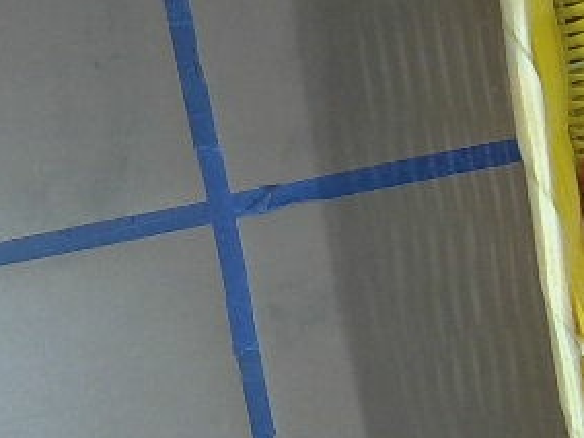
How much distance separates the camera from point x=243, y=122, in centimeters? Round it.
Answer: around 38 cm
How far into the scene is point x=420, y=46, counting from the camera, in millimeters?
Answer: around 379 mm
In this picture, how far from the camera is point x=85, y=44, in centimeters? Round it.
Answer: around 37 cm
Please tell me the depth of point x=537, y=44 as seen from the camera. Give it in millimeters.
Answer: around 325 mm
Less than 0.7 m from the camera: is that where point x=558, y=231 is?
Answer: yes
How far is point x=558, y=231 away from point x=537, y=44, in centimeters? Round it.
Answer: around 6 cm
